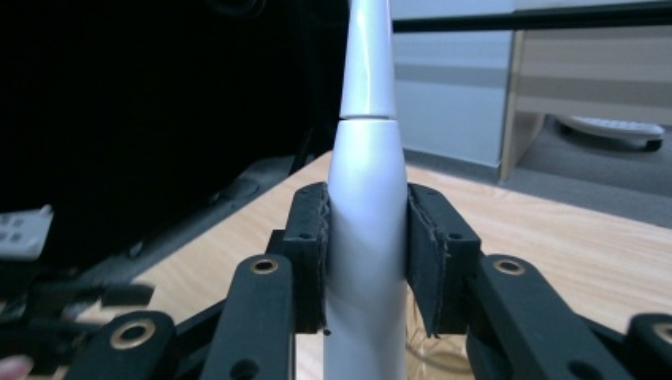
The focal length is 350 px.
Operator: Does pixel [387, 106] appear deeper in the image than pixel [536, 171]?
A: No
B: Yes
Robot: A
Operator: Which is more close to camera, pixel [568, 127] or pixel [91, 326]?
A: pixel [91, 326]
B: pixel [568, 127]
Robot: A
Operator: distance camera pixel [130, 306]
A: 12.4 inches
B: 5.9 inches
C: 55.5 inches
D: 26.3 inches
Robot: A
Operator: Estimate the distance between the camera and pixel [362, 193].
A: 5.5 inches
B: 3.5 inches
C: 13.5 inches
D: 8.6 inches
Robot: B
Operator: For this image, determine the depth of pixel [333, 211].
A: 3.7 inches
B: 1.7 inches
C: 0.8 inches
D: 0.4 inches
Robot: A
Operator: How long would a straight line from pixel [130, 306] to pixel [333, 211] be?
A: 12.1 inches
B: 1.2 inches
C: 5.6 inches
D: 2.6 inches
Robot: A
